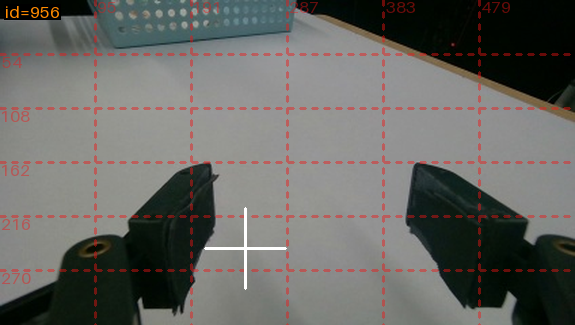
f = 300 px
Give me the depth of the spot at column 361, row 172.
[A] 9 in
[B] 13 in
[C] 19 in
A
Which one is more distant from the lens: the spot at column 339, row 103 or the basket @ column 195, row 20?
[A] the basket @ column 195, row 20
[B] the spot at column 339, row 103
A
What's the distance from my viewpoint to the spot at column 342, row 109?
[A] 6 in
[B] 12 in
B
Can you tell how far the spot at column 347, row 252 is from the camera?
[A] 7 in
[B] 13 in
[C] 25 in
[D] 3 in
A
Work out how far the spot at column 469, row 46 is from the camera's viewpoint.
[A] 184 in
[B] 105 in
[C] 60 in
C
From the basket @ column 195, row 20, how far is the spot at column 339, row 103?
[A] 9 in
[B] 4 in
A
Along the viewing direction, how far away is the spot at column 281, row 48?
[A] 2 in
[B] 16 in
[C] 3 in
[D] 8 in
B
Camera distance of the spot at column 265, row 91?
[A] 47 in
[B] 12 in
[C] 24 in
B
